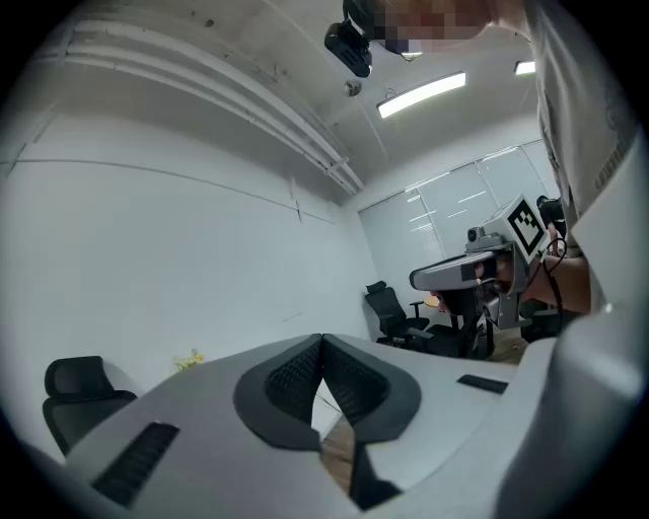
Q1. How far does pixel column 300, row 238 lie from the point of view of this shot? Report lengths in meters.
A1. Approximately 1.460 meters.

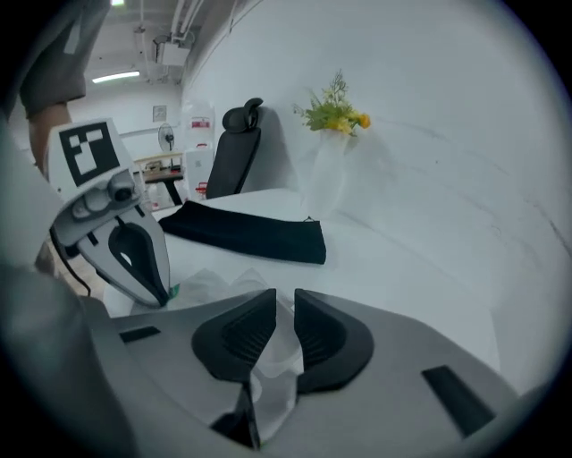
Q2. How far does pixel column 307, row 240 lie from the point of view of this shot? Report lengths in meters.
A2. Approximately 0.252 meters.

